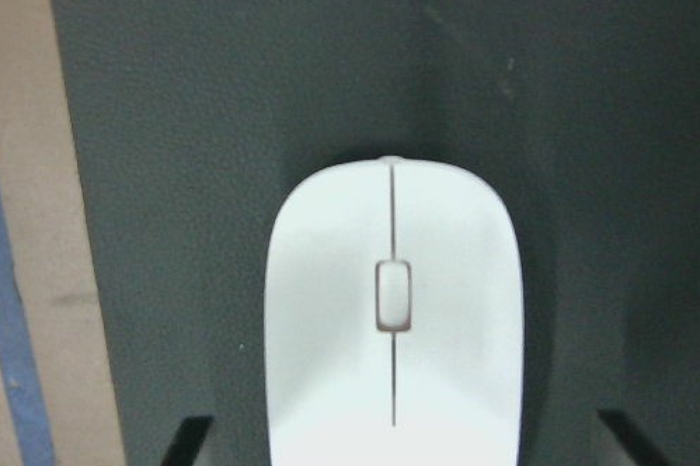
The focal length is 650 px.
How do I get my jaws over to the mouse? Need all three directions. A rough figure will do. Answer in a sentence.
To bring the fingertips to the mouse, the gripper must move 0 centimetres left, 4 centimetres up and 1 centimetre back.

